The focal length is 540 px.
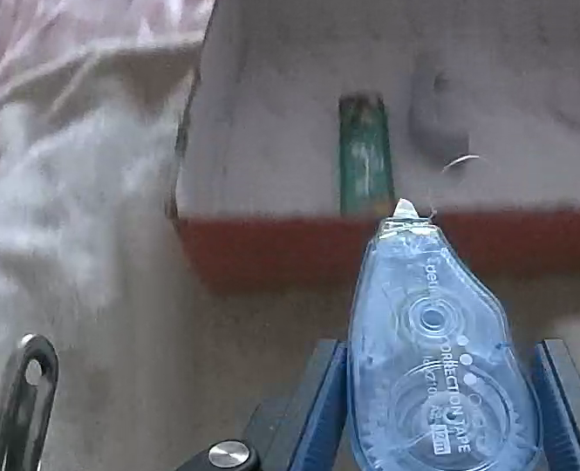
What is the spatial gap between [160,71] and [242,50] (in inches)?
1.99

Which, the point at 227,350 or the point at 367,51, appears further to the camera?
the point at 367,51

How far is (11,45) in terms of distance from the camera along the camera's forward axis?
411mm

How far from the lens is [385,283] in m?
0.12

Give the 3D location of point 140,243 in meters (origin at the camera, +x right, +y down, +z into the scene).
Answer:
(-0.069, 0.004, 0.238)

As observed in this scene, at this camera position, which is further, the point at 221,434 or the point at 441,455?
the point at 221,434

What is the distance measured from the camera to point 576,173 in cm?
23.3

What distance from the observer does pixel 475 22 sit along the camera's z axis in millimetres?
287

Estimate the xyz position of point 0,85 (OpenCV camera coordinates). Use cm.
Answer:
(-22.0, -10.2, 34.3)

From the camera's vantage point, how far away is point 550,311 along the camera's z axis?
198mm

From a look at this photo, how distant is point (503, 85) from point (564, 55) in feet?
0.19

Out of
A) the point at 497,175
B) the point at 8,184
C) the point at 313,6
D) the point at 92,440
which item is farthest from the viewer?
the point at 313,6

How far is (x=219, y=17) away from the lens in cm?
24.7

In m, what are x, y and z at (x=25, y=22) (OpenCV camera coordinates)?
(-0.252, -0.181, 0.418)

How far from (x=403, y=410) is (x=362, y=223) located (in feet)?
0.29

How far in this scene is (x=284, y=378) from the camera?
0.20 metres

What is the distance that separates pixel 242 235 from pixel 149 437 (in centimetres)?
8.4

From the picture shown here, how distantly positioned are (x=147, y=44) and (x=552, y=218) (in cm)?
25.5

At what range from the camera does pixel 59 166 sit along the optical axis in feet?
0.86

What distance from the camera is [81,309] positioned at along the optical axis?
21.6cm

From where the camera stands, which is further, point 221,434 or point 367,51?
point 367,51

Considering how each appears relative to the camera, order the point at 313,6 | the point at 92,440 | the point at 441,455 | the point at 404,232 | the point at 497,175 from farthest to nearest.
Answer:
the point at 313,6 → the point at 497,175 → the point at 92,440 → the point at 404,232 → the point at 441,455

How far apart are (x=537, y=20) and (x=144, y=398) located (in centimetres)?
29.3
